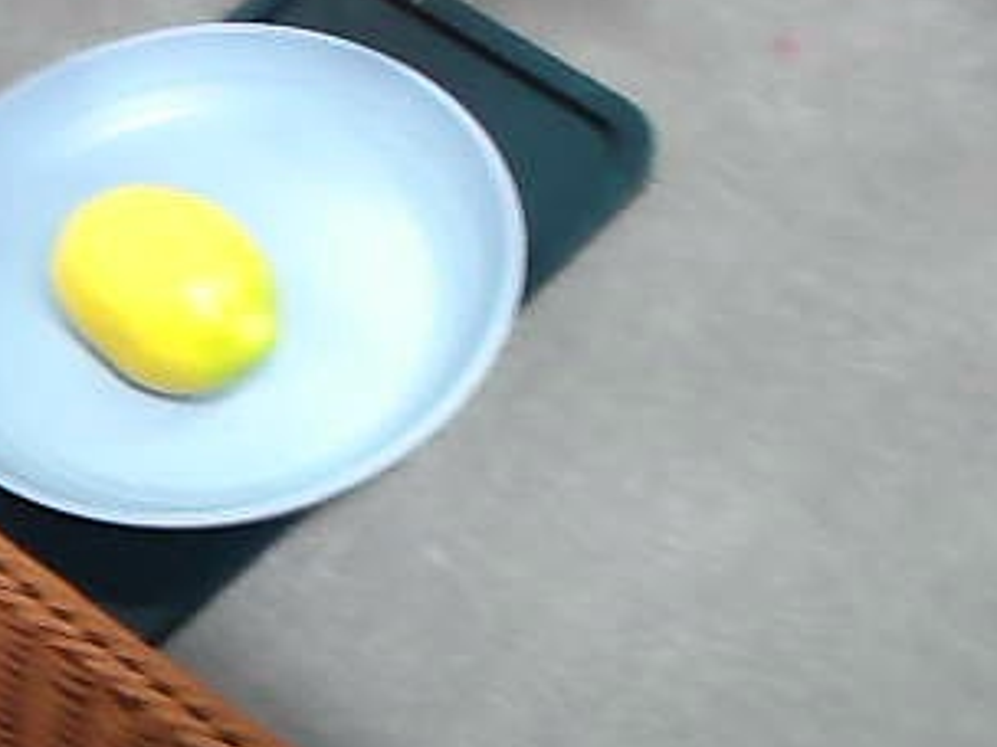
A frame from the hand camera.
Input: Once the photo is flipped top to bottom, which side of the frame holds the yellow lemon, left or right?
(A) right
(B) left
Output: B
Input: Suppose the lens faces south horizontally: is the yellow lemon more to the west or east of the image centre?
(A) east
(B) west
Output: A
